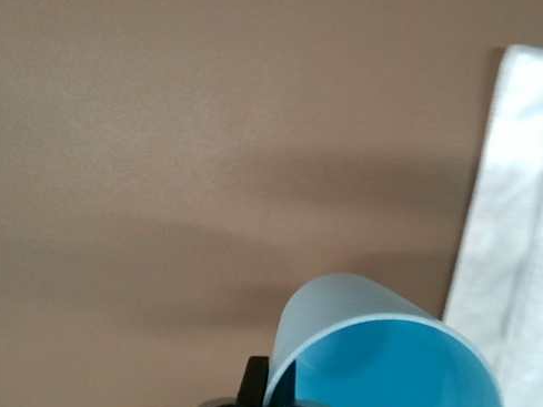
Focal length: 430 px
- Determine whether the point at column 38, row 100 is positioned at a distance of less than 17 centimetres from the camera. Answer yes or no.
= no
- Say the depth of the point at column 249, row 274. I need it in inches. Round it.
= 11
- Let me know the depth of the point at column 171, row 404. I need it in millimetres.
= 287
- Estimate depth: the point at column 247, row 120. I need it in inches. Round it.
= 10
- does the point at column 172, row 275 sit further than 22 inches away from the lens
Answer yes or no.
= no
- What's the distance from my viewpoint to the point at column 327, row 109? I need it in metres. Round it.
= 0.26
